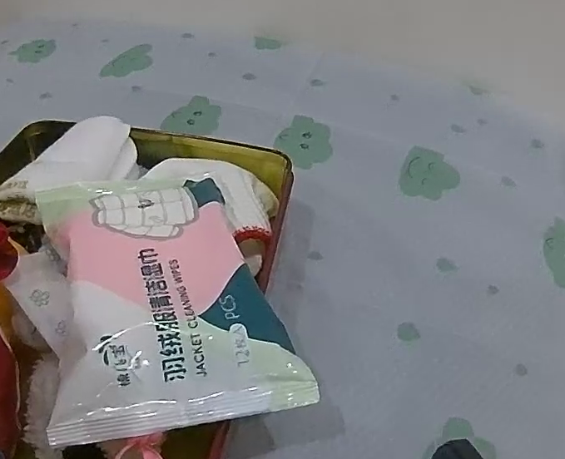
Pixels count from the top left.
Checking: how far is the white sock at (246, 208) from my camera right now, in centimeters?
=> 27 cm
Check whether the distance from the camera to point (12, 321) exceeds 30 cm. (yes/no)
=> no
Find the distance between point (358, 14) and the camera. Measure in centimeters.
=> 47 cm
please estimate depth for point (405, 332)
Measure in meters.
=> 0.27 m
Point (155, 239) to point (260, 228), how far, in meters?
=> 0.06 m
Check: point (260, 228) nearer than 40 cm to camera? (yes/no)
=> yes
